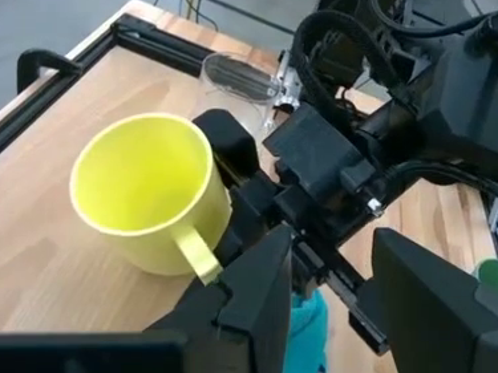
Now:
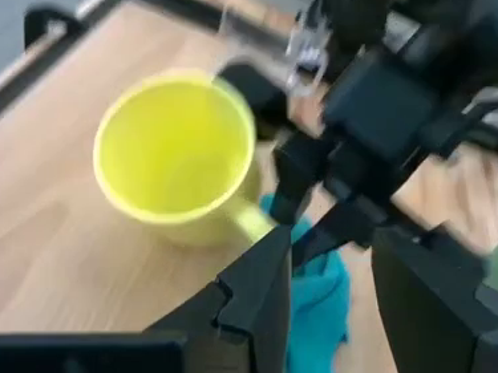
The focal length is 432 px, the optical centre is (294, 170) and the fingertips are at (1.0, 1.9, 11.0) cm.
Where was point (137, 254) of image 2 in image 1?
[120, 287]
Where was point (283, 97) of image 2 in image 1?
[251, 142]
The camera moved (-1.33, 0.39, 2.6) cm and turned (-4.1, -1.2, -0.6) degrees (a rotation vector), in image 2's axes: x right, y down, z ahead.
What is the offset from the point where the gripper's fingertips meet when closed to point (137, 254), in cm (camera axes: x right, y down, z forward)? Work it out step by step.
Match in image 1: (120, 287)
Lens distortion: small
Corrected for the turn = (120, 287) rotated by (4.1, 1.2, 0.6) degrees = (132, 252)
Disparity in x = 132 - 137 = -5 px, too small to triangulate
Estimated depth ~ 27.8 cm
Right of the camera = (x - centre x) * depth / focal length = (137 - 294) * 27.8 / 432 = -10.1 cm
Down from the camera = (y - centre y) * depth / focal length = (254 - 170) * 27.8 / 432 = 5.4 cm
From the fingertips = (right, down, depth) - fingertips = (-10.1, 5.4, 27.8) - (1.0, 1.9, 11.0) = (-11.1, 3.5, 16.8) cm
Between the fingers? no
